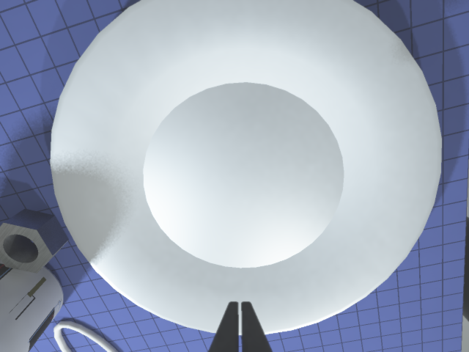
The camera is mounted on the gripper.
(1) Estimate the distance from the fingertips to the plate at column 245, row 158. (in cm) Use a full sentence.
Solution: Measured at the fingertips, my distance to the plate at column 245, row 158 is 10 cm.
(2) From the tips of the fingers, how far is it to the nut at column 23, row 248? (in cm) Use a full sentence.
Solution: The separation between the fingertips and the nut at column 23, row 248 measures 20 cm.
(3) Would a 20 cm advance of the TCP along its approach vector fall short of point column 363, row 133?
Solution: No
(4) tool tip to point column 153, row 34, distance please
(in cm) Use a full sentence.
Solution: Right now, point column 153, row 34 is 14 cm from the gripper tips.
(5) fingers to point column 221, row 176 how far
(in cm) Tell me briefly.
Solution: Point column 221, row 176 lies roughly 10 cm from the fingertips.
